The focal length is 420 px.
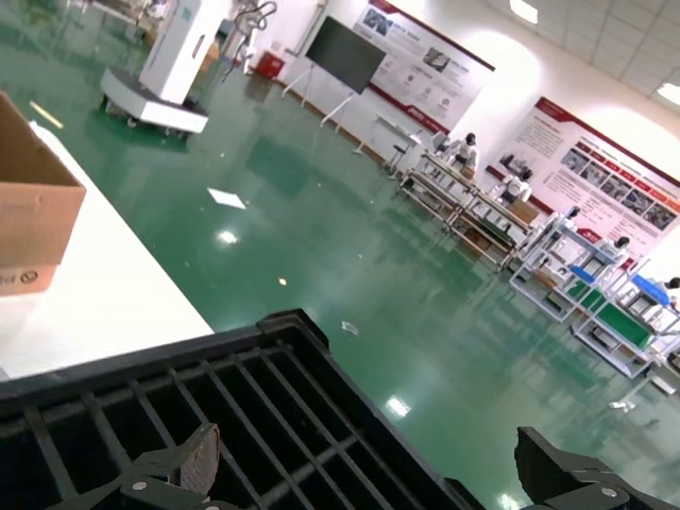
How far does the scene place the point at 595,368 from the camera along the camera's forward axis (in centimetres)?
498.1

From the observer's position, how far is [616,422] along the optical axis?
149.34 inches

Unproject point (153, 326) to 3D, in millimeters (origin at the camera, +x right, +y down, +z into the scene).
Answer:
(-274, 100, 602)

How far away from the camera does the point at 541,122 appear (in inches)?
262.18

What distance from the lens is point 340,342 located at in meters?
2.259

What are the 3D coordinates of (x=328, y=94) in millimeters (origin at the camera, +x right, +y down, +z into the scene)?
(-243, -2972, 7541)

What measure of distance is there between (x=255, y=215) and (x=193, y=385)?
2615mm

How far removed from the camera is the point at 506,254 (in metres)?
6.307

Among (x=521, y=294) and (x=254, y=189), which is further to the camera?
(x=521, y=294)

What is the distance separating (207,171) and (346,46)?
4.902 meters

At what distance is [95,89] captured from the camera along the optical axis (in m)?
3.154

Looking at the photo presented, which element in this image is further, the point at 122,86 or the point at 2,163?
the point at 122,86

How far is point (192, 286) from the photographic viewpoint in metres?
1.913

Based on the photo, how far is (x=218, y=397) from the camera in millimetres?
415

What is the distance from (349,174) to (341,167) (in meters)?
0.189

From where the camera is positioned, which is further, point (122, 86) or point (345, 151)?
point (345, 151)

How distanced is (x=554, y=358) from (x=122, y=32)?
6.242 metres
